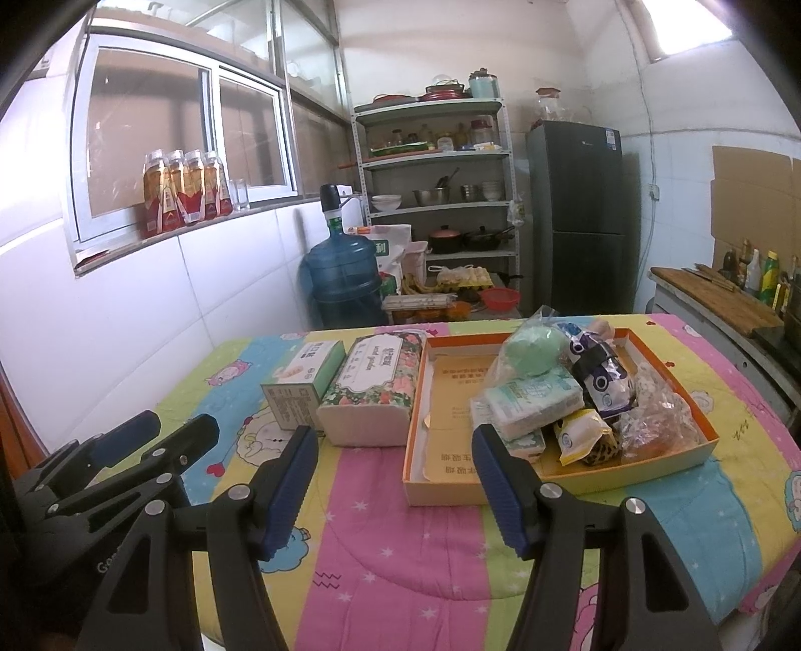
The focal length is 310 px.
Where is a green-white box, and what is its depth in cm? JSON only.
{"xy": [296, 385], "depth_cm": 28.9}
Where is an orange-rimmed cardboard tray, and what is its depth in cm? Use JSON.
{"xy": [576, 477], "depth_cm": 18.3}
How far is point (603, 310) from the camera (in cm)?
178.8
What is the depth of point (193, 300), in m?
0.547
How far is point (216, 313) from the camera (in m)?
0.618
